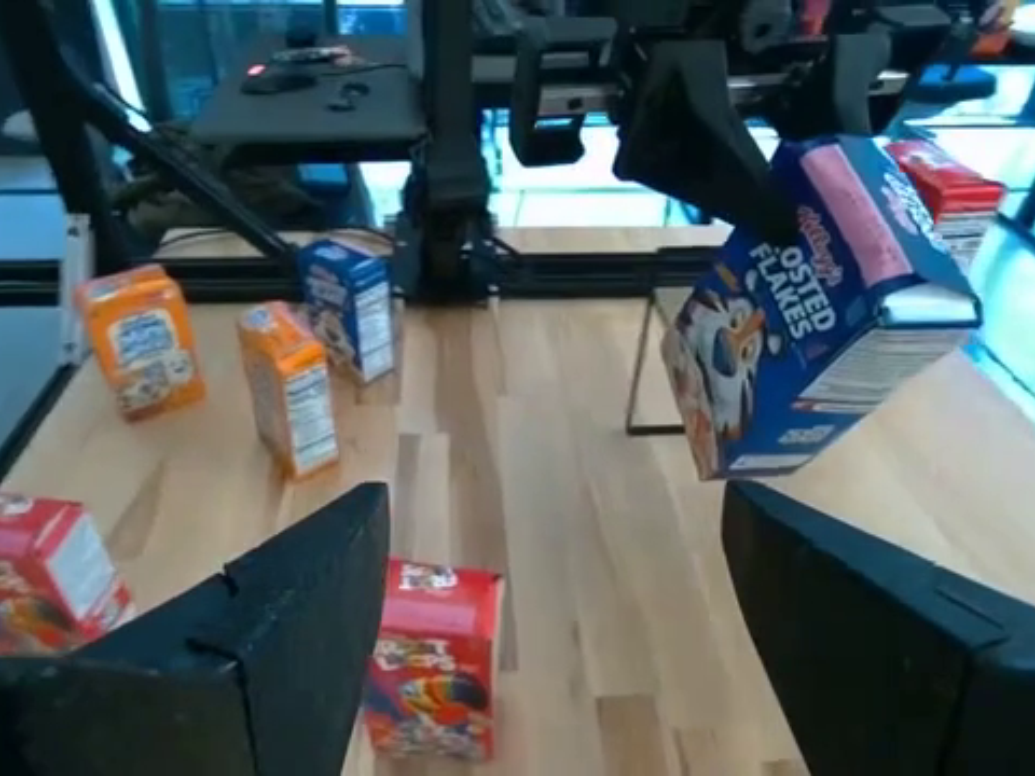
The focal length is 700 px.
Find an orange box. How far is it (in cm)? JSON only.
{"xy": [132, 305], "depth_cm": 56.9}
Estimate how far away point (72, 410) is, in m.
0.63
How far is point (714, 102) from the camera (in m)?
0.25
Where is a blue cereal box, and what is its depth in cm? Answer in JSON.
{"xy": [813, 320], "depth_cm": 22.6}
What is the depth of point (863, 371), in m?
0.22
